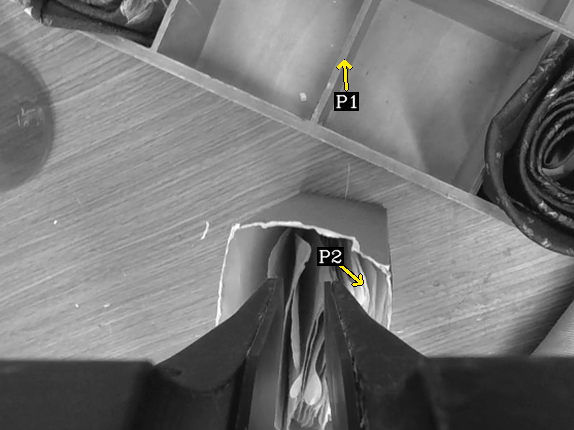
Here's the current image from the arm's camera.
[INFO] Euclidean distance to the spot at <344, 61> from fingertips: 120 mm.
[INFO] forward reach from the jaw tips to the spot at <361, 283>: 5 mm.
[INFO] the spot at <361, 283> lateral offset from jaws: Right by 21 mm.
